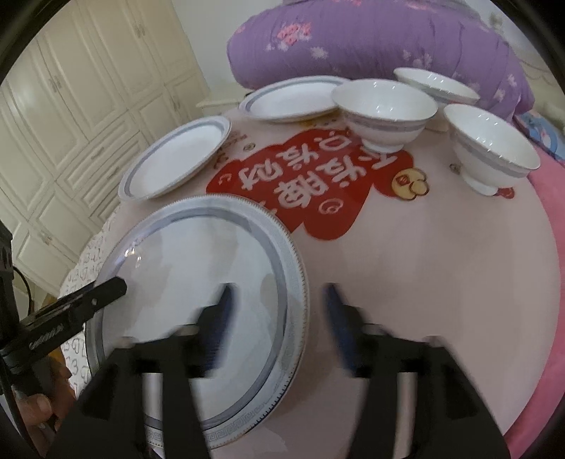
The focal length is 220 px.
**I want to know how far the large grey-rimmed plate at pixel (198, 290) is from the camera. Use a full sentence.**
Along the camera's viewing axis, the large grey-rimmed plate at pixel (198, 290) is 0.150 meters out.

**I want to know how far the pink round table at pixel (406, 282) is from the camera. Use a full sentence.**
Along the camera's viewing axis, the pink round table at pixel (406, 282) is 0.128 meters out.

**I want to know how far the surface at (99, 149) is from the camera. Use a full sentence.**
Along the camera's viewing axis, the surface at (99, 149) is 1.128 meters out.

